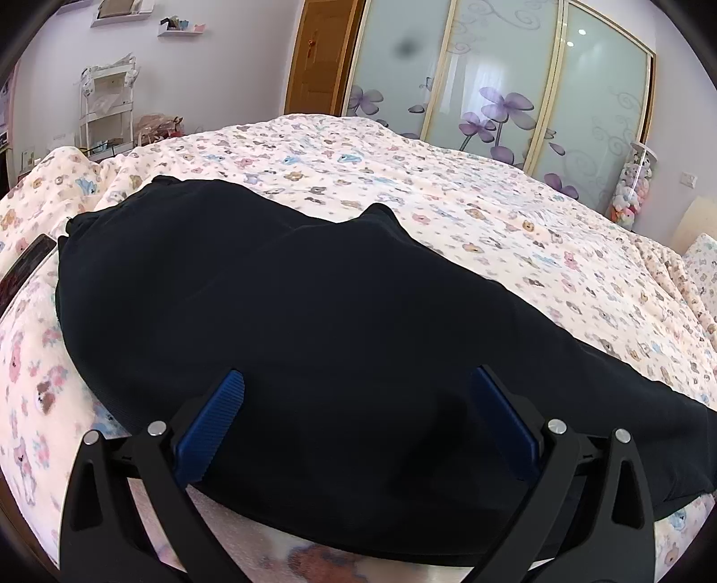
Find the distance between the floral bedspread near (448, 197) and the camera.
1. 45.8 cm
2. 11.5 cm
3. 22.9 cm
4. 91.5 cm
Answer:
1
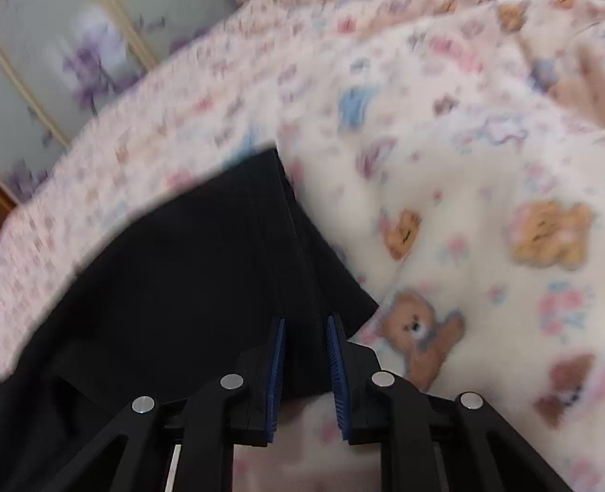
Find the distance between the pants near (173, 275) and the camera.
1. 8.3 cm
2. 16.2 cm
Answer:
2
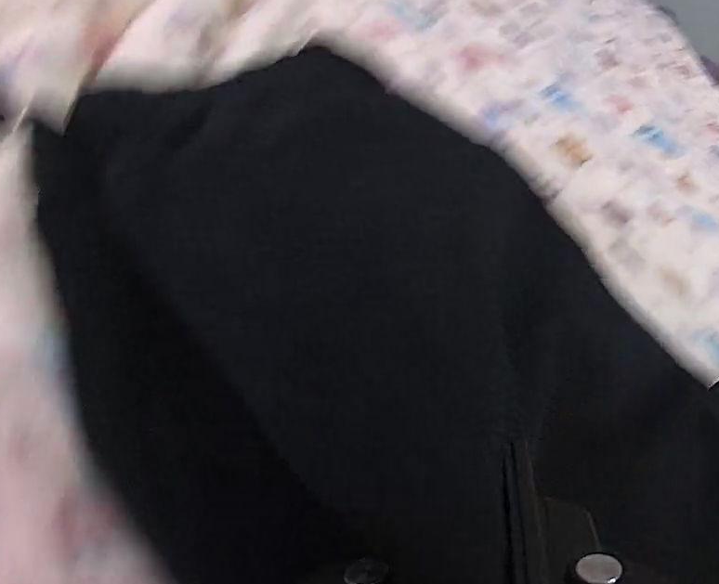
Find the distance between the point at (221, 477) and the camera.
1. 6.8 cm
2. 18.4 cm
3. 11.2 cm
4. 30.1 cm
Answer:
3
